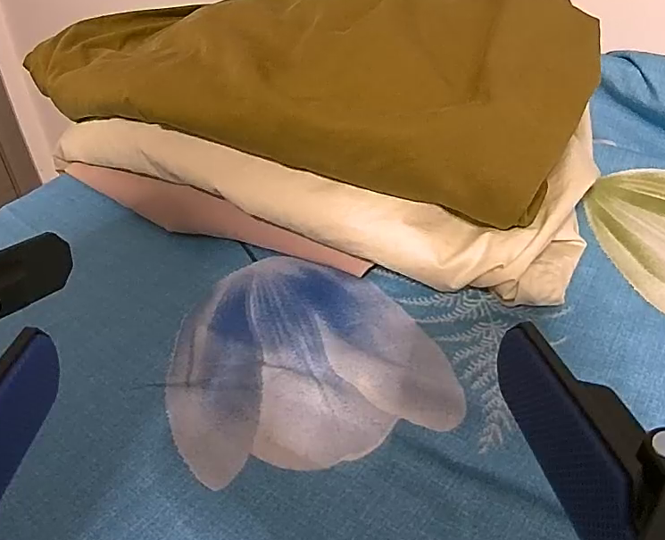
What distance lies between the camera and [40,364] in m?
0.10

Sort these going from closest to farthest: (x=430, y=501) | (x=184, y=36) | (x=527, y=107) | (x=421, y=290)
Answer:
(x=430, y=501) → (x=527, y=107) → (x=421, y=290) → (x=184, y=36)

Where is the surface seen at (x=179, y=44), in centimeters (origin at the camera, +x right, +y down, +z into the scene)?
(-9.6, -14.2, 31.9)

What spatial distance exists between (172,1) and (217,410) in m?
0.61

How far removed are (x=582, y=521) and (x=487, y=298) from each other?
0.611 feet

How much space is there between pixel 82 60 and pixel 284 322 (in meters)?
0.31

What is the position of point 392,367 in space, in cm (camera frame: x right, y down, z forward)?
(2.6, 4.3, 23.9)

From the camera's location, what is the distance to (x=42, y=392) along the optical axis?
3.88 inches

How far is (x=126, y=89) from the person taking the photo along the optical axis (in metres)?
0.32

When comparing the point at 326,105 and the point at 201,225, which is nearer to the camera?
the point at 326,105

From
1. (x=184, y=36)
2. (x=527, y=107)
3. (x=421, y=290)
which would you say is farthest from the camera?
(x=184, y=36)

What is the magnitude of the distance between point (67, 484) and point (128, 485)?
29mm

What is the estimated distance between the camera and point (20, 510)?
0.19 metres

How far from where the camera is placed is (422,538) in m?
0.18

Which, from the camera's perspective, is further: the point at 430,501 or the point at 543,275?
the point at 543,275

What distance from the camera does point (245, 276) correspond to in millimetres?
300

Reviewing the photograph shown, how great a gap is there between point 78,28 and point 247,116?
0.29 meters

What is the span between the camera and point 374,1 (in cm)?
28.8

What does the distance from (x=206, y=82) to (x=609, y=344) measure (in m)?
0.24

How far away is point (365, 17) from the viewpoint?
264 mm

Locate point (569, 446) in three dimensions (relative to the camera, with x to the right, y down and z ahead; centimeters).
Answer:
(4.2, 3.2, 8.7)

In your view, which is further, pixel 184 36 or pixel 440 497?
pixel 184 36

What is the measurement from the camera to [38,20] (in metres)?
0.96
